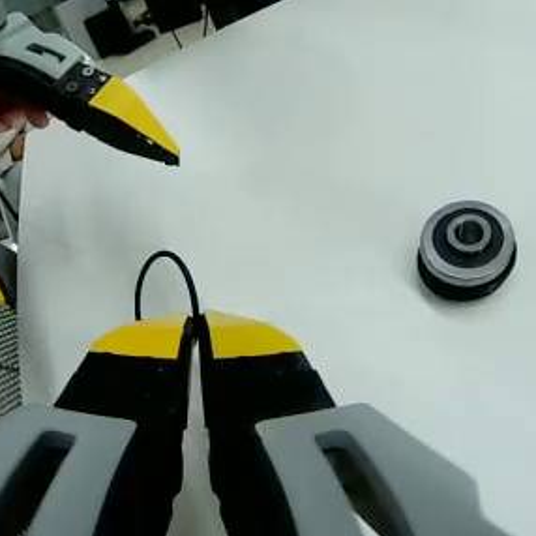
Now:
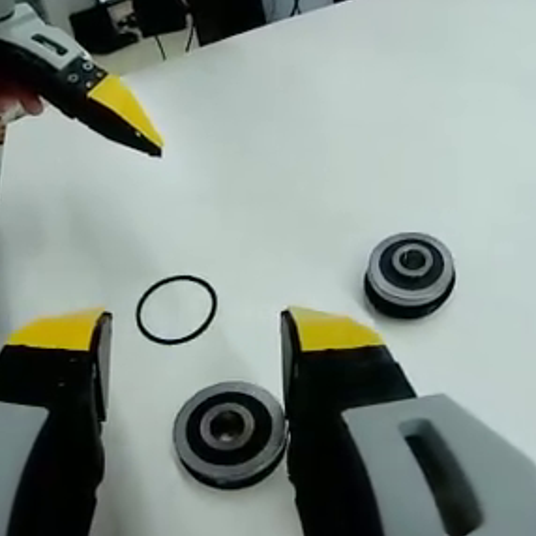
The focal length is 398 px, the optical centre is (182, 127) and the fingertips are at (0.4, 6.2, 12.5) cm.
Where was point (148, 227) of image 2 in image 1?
[178, 228]
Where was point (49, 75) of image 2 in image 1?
[47, 87]
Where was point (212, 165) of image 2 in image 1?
[238, 154]
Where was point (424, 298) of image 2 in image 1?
[486, 276]
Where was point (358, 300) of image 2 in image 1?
[412, 285]
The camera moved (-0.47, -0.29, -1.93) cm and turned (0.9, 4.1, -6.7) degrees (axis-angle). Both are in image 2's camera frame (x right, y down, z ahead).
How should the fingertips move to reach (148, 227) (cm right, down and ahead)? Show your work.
Same point in image 1: (178, 228)
Lens distortion: small
Without the rotation = (178, 228) rotated by (-0.9, -4.1, 6.7) degrees = (137, 232)
Disparity in x = 137 - 148 = -11 px
Pixels from centre = 137 - 182 = -45 px
Depth = (focal length · move right - pixels from centre · move ahead) / disparity = (398 · (-0.47) - (-45) · (-1.93)) / (-11) = (-187.06 - 86.85) / (-11) = -273.91 / (-11) = 24.9 cm
Right of the camera ≈ -2.2 cm
Down from the camera ≈ 6.4 cm
Offset = (right, down, depth) - fingertips = (-2.2, 6.4, 24.9) - (0.4, 6.2, 12.5) = (-2.6, 0.2, 12.4) cm
Between the fingers? no
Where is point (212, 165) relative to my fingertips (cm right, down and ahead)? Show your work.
Same point in image 1: (238, 154)
Lens distortion: small
Without the rotation = (238, 154) rotated by (-0.9, -4.1, 6.7) degrees = (205, 165)
Disparity in x = 205 - 212 = -7 px, too small to triangulate
Depth ≈ 30.2 cm
Right of the camera = (x - centre x) · depth / focal length = (212 - 182) · 30.2 / 398 = 2.3 cm
Down from the camera = (y - centre y) · depth / focal length = (165 - 127) · 30.2 / 398 = 2.9 cm
Offset = (right, down, depth) - fingertips = (2.3, 2.9, 30.2) - (0.4, 6.2, 12.5) = (1.9, -3.3, 17.7) cm
Between the fingers? no
